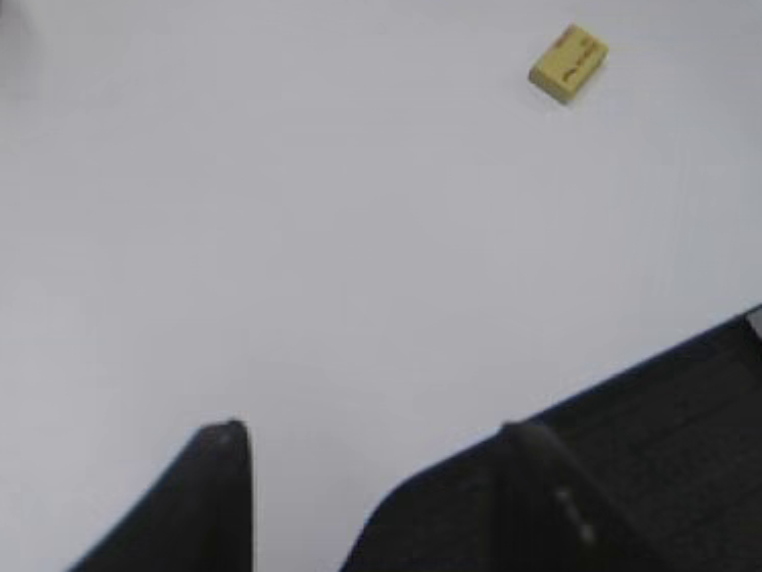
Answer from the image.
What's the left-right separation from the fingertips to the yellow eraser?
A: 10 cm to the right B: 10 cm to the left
A

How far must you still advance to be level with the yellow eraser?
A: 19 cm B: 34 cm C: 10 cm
B

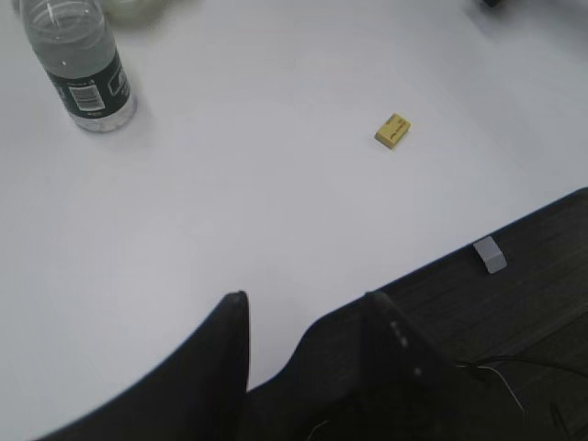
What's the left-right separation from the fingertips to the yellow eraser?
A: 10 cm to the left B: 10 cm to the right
B

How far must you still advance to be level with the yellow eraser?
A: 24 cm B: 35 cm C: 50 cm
B

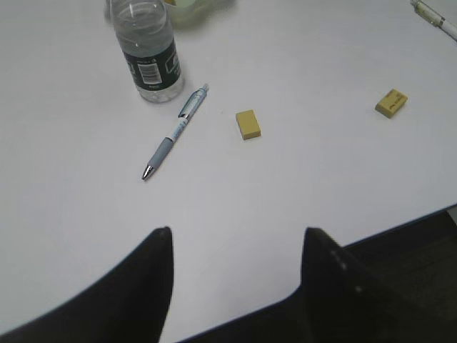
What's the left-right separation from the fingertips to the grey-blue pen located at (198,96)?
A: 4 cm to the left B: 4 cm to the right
A

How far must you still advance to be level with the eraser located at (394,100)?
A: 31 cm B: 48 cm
A

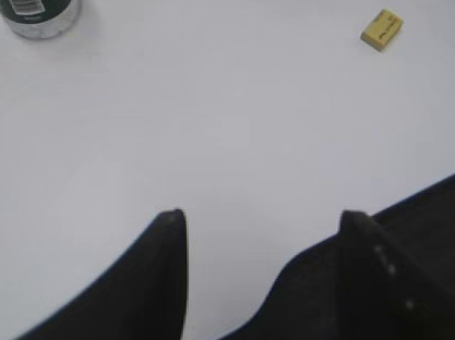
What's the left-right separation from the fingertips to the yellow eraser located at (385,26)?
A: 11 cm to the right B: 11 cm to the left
A

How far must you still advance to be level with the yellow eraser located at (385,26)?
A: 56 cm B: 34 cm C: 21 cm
B

